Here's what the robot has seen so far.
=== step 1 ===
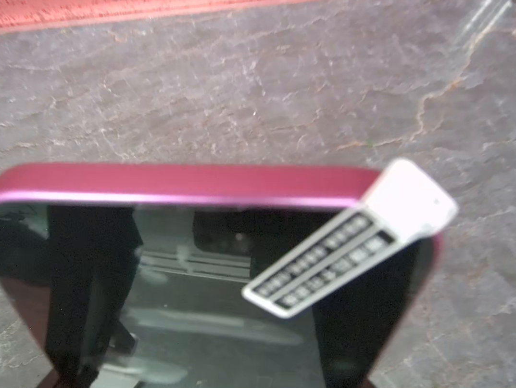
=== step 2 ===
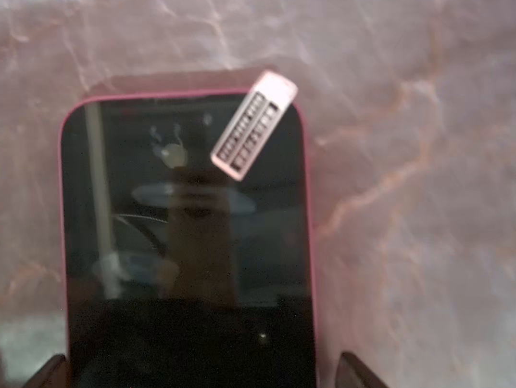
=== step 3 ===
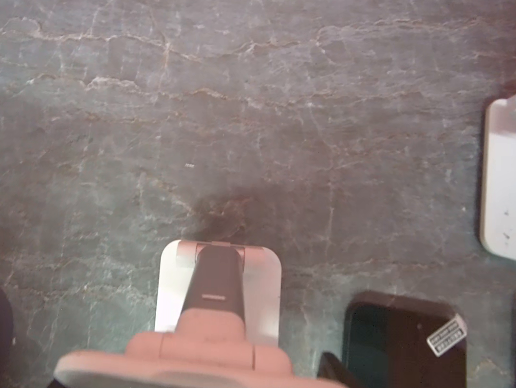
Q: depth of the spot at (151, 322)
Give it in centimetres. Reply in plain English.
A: 20.6 cm from the camera.
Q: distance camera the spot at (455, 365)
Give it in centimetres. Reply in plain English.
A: 22.6 cm from the camera.
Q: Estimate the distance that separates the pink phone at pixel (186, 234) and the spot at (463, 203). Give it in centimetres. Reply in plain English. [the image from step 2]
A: approx 8.9 cm
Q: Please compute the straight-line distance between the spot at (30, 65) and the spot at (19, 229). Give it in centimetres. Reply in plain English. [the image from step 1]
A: 37.3 cm
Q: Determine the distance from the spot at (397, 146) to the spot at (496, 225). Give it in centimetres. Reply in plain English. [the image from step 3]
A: Straight line: 7.8 cm.
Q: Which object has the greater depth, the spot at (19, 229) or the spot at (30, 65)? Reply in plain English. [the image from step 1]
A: Farther: the spot at (30, 65)
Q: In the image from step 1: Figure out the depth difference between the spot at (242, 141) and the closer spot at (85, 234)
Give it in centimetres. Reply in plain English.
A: Roughly 25.6 cm.
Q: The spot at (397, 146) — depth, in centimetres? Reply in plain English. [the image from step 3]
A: It's roughly 26.7 cm from the lens.
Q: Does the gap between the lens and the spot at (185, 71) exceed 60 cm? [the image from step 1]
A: no
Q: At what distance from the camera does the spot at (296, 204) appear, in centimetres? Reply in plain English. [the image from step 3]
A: The depth is 24.2 cm.
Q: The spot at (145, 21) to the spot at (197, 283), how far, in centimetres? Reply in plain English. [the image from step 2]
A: Approximately 7.8 cm.
